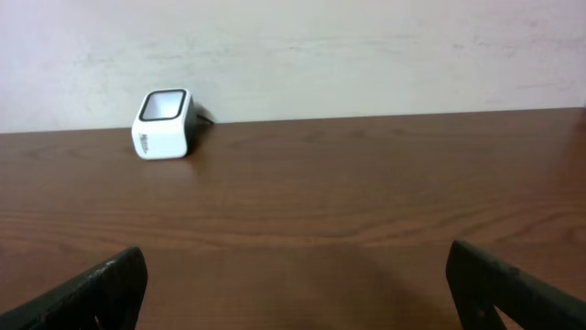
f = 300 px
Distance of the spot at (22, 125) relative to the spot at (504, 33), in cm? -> 98.1 cm
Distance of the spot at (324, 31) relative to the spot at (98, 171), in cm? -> 45.2 cm
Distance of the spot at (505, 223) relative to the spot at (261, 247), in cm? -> 27.1 cm
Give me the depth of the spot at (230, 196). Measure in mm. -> 404 mm
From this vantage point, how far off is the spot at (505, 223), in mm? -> 326 mm
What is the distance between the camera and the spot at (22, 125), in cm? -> 64.2 cm
